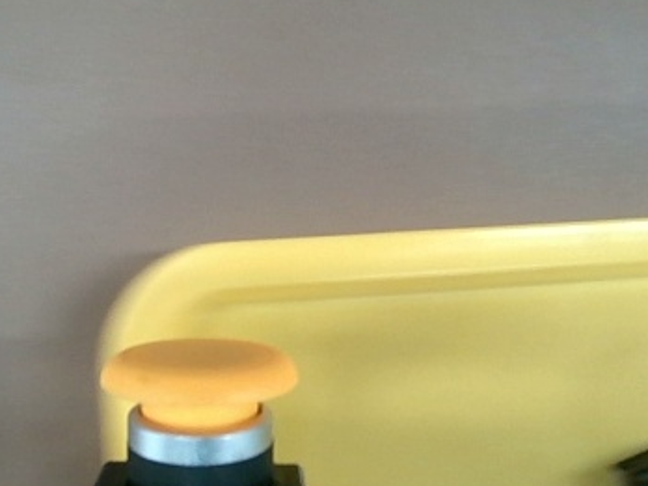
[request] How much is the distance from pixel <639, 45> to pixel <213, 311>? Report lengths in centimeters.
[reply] It's about 18.4cm.
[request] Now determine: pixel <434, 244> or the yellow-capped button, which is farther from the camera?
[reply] Pixel <434, 244> is further.
